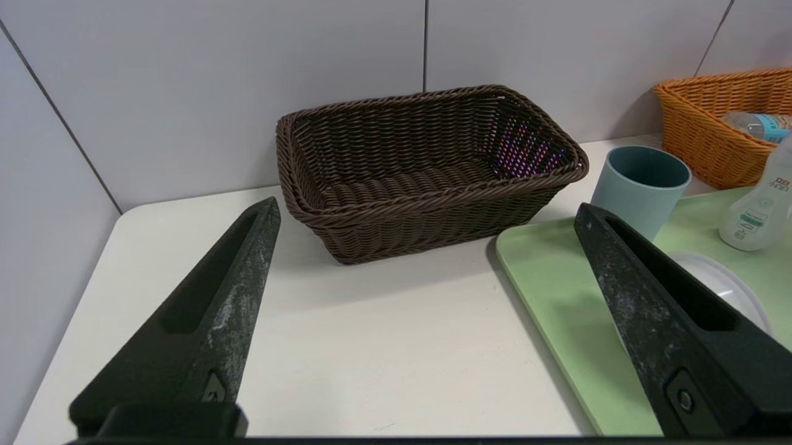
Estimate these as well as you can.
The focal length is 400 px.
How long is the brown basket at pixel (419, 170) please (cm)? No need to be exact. 29 centimetres
